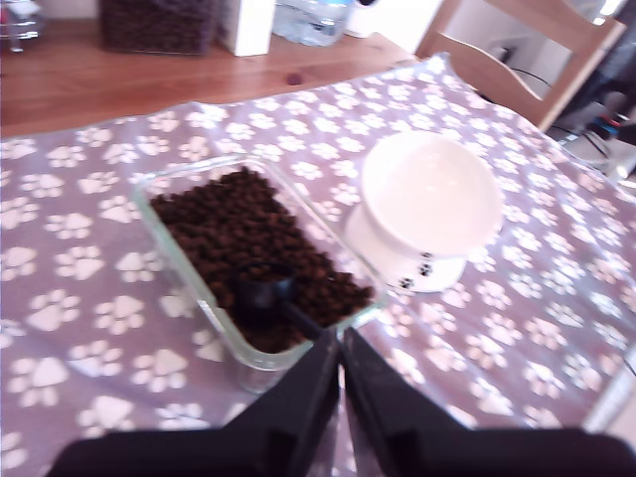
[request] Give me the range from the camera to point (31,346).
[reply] Roughly 11.0 inches from the viewpoint.
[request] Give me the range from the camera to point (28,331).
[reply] Roughly 11.5 inches from the viewpoint.
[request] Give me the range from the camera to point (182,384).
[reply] Roughly 11.6 inches from the viewpoint.
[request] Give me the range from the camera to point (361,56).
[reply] Roughly 30.5 inches from the viewpoint.
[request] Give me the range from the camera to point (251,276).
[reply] Roughly 12.8 inches from the viewpoint.
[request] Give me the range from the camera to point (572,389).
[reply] Roughly 14.5 inches from the viewpoint.
